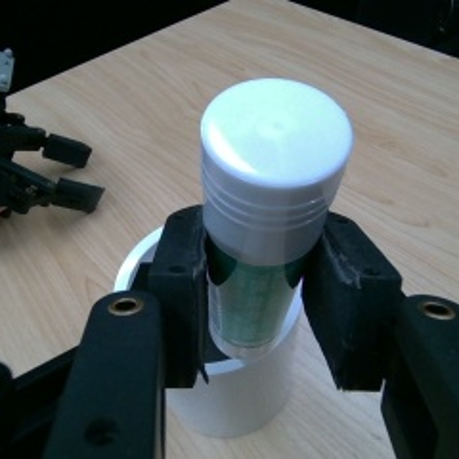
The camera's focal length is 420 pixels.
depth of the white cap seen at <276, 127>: 7.3 cm
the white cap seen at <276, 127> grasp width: 2.4 cm
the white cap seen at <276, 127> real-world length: 3.6 cm
